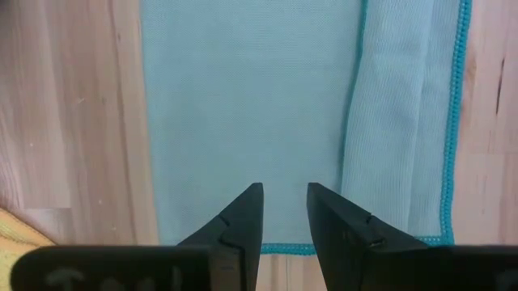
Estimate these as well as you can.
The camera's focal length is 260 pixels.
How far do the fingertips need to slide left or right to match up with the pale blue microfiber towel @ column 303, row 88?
Right: 1.1 cm
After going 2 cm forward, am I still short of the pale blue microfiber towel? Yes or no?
Yes
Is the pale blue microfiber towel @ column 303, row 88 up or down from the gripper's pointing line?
Up
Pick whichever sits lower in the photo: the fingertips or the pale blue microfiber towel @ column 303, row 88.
The fingertips
